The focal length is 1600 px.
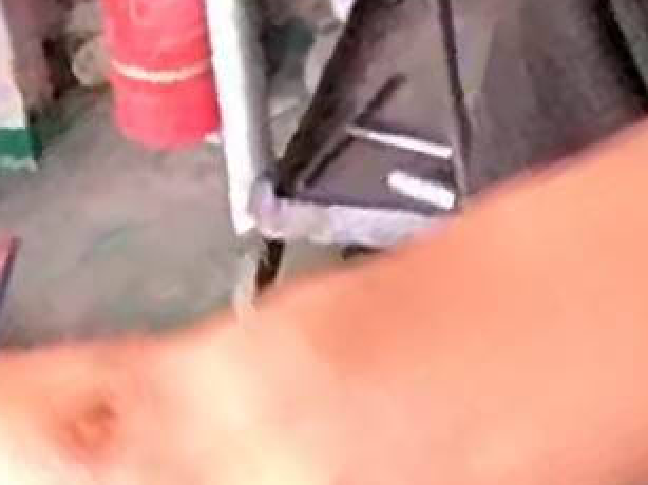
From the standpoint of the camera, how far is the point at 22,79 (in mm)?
1887

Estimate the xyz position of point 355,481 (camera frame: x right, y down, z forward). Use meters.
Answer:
(0.005, 0.041, 0.275)

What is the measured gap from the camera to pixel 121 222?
1.685m

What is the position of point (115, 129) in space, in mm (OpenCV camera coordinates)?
(-246, -133, 1876)

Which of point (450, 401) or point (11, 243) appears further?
point (11, 243)

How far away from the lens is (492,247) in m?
0.297

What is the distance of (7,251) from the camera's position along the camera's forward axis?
1672mm

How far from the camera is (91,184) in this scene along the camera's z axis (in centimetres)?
178.5

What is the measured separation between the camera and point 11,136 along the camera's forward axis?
1.830 m

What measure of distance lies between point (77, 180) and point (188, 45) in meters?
0.212

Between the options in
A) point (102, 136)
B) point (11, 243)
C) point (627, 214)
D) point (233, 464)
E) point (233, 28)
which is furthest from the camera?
point (102, 136)

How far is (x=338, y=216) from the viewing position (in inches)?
57.23

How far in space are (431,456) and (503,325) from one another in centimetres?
2.6

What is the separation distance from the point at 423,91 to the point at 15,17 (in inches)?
23.34

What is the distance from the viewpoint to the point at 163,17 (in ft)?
5.589

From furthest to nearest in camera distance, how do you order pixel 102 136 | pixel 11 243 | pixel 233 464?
pixel 102 136 → pixel 11 243 → pixel 233 464

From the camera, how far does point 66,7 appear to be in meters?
1.952

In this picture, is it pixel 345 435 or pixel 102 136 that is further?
pixel 102 136

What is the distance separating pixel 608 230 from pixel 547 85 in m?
0.207

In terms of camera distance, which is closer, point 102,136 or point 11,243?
point 11,243

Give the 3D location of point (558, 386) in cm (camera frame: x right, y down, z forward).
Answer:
(4.0, 2.5, 28.3)

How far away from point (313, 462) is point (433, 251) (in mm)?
49
